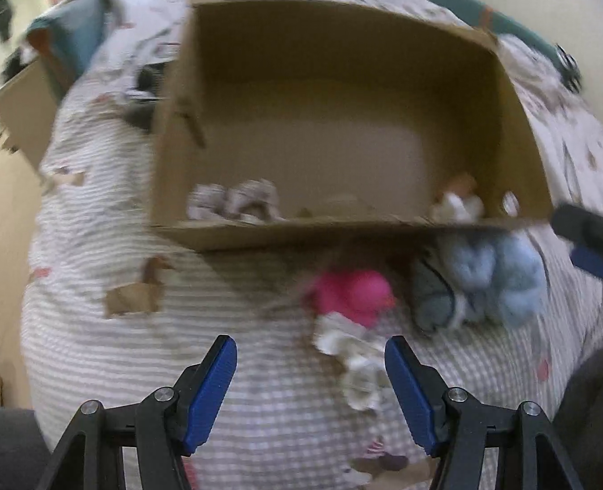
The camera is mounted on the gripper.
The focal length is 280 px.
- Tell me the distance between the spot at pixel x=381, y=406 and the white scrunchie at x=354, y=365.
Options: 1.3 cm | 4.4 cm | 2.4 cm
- 4.4 cm
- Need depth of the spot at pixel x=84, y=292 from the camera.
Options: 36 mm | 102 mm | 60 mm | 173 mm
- 173 mm
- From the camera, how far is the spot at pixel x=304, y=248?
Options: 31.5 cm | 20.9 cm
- 20.9 cm
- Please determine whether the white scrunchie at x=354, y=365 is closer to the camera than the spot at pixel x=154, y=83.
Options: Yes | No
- Yes
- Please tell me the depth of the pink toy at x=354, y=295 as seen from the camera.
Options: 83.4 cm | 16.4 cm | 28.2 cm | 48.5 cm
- 16.4 cm
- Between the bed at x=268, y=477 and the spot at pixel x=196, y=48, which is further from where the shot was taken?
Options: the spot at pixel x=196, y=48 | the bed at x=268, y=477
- the spot at pixel x=196, y=48
